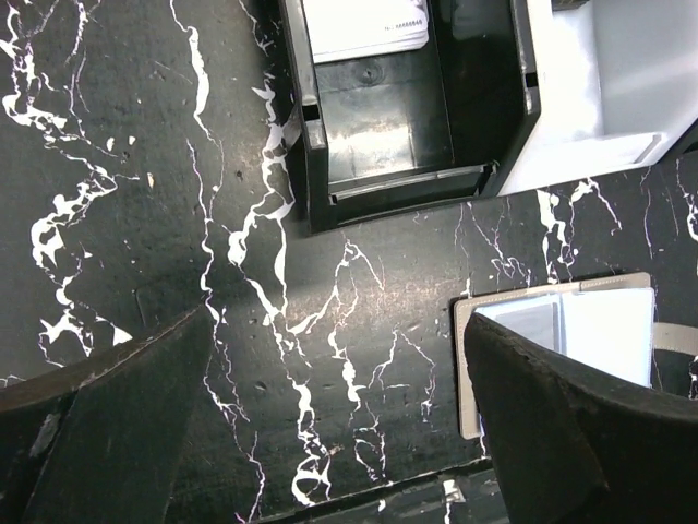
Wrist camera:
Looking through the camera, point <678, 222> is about 0.334 metres away.
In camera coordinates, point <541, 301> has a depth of 0.306 metres.
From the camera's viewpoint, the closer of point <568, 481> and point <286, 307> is point <568, 481>.
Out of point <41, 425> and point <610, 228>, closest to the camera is point <41, 425>.
